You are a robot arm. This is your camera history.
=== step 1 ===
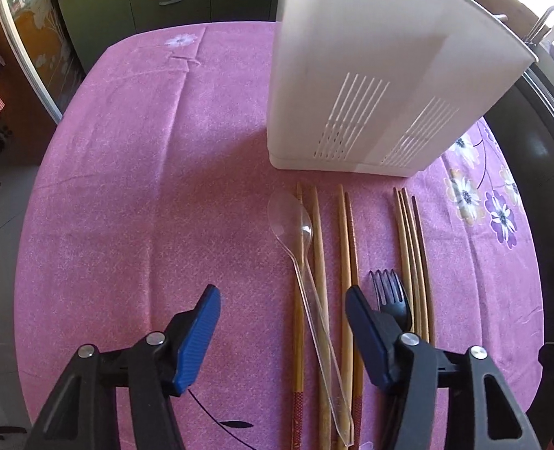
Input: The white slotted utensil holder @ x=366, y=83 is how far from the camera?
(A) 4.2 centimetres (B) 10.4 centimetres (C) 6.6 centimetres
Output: B
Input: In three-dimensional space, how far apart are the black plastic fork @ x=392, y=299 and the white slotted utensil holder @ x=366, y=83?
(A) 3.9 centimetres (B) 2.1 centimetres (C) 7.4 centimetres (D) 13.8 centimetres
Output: D
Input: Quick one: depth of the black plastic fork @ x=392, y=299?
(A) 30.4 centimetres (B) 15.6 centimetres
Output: B
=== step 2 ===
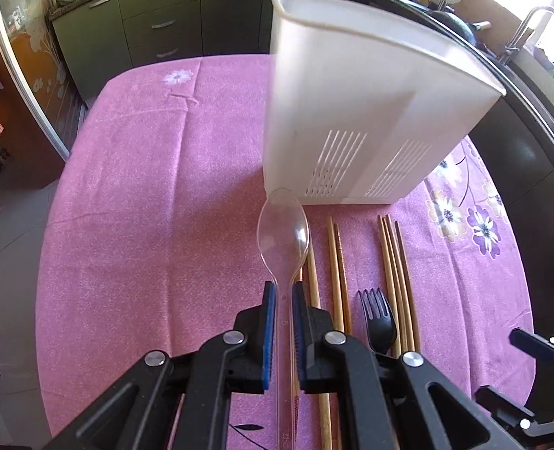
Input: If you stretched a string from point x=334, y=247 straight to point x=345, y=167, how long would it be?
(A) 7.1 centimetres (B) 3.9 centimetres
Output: A
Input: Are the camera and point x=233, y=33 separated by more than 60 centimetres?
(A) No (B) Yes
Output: B
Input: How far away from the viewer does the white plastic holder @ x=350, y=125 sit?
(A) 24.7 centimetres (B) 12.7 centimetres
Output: B
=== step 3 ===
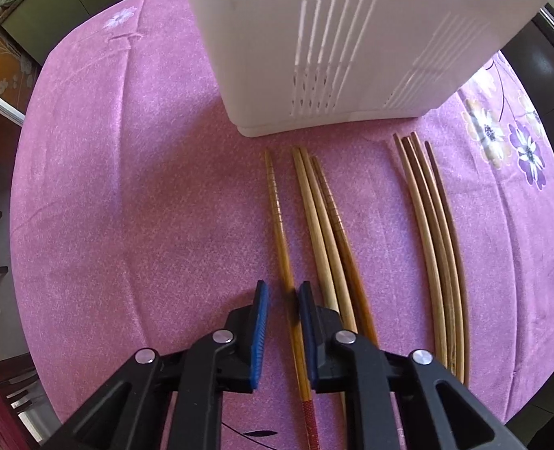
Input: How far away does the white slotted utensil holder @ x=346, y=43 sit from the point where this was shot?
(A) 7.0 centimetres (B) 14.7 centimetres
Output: A
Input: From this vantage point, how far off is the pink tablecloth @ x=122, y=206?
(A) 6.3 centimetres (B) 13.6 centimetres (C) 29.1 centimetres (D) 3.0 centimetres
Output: B
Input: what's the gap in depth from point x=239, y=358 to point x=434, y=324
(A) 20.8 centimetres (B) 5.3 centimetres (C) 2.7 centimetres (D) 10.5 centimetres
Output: B
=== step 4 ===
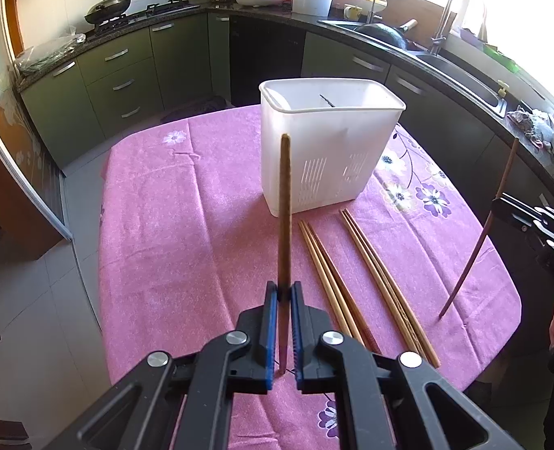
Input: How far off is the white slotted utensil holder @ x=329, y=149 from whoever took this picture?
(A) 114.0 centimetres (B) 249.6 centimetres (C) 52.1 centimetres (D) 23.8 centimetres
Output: D
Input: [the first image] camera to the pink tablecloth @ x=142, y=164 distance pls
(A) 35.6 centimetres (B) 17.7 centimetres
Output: B
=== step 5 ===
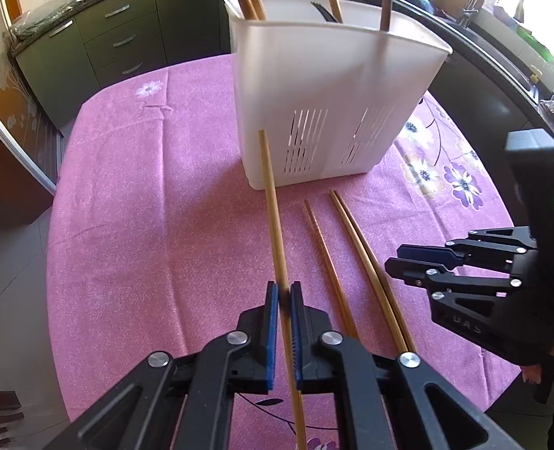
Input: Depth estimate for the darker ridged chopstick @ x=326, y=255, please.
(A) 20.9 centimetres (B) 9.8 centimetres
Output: A
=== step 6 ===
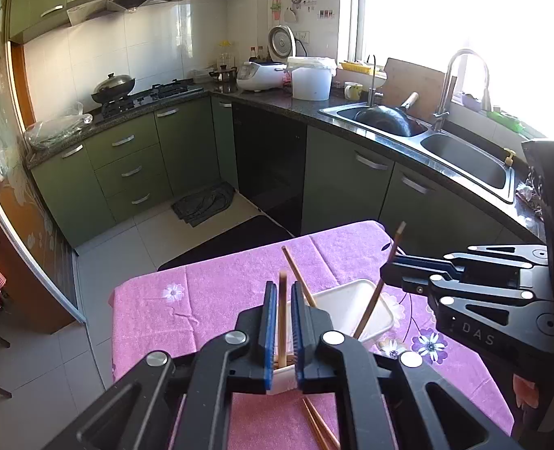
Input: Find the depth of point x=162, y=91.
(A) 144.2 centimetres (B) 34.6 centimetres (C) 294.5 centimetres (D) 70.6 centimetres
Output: A
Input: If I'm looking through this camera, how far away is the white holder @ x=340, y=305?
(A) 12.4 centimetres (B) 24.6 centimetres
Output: B
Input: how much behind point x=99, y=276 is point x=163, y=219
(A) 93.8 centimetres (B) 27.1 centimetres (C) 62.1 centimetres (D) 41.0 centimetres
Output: D
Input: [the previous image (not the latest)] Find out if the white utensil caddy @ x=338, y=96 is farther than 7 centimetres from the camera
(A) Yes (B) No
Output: A
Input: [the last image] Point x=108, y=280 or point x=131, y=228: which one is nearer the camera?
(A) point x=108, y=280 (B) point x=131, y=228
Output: A
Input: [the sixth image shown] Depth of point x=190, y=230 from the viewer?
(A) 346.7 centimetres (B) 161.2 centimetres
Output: B
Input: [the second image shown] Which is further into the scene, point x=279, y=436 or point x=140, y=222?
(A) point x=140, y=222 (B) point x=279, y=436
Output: A
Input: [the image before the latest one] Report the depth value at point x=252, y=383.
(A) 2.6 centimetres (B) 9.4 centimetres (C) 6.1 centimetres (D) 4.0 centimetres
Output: C
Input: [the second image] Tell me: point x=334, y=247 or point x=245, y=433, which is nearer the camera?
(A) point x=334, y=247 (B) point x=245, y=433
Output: B
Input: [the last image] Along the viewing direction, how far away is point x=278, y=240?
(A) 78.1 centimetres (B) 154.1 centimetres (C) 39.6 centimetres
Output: B
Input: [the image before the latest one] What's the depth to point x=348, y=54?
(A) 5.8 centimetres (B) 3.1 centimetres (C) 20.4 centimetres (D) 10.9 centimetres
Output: D
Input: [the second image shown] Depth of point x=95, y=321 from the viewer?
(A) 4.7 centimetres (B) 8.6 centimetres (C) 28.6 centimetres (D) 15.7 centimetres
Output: D
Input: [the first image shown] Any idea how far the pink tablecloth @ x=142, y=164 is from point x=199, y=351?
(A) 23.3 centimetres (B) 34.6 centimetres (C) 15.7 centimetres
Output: C
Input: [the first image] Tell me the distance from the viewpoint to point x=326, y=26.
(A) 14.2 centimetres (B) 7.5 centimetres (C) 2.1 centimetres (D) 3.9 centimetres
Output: B
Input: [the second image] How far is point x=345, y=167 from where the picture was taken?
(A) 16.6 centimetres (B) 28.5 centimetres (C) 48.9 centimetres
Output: A
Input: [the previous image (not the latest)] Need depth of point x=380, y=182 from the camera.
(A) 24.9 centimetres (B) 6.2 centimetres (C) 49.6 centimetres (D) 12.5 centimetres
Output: A
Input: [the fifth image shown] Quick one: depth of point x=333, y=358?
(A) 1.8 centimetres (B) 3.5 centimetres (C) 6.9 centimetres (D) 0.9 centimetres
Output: C
